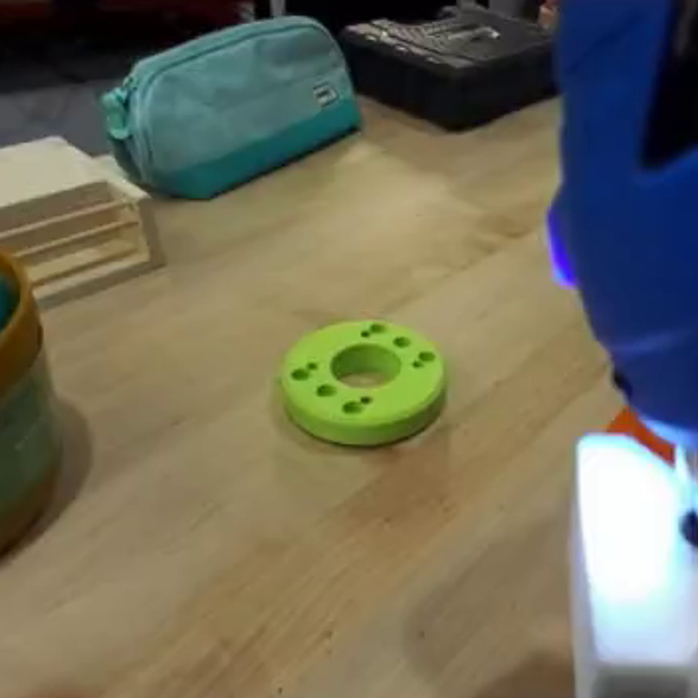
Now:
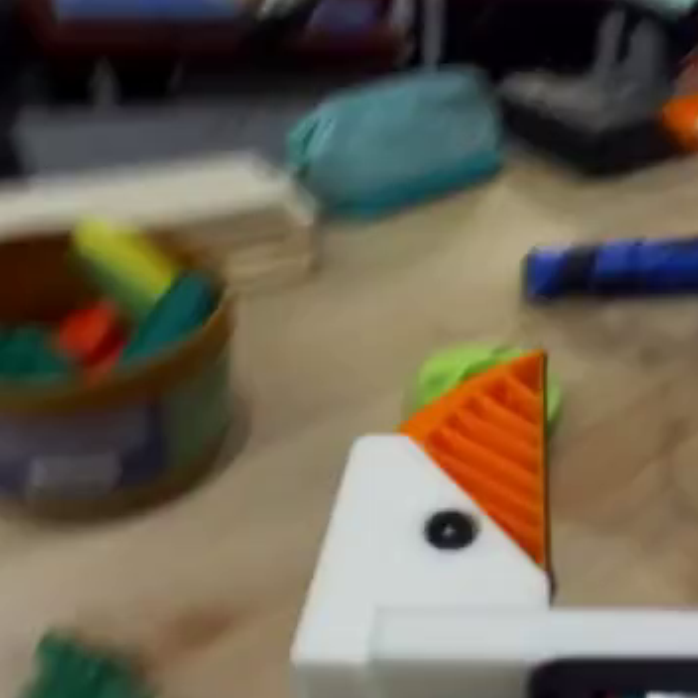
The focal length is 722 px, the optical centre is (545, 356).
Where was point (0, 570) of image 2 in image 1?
out of view
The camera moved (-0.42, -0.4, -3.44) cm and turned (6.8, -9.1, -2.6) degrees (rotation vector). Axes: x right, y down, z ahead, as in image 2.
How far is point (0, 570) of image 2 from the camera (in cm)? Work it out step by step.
Match in image 1: out of view, so can't triangulate
Estimated depth ≈ 30.6 cm
